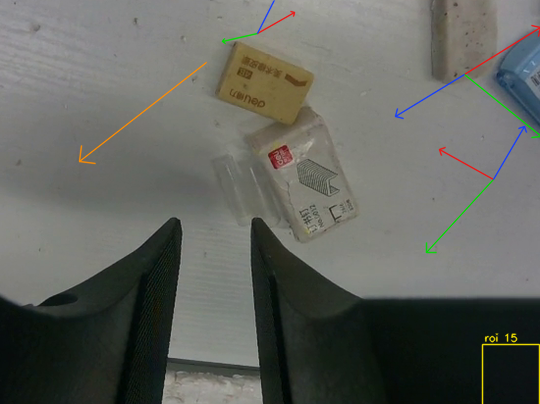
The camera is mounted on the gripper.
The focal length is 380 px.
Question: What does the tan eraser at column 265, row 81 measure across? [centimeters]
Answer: 2.1 centimetres or so.

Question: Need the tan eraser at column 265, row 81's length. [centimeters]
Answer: Estimated 3.3 centimetres.

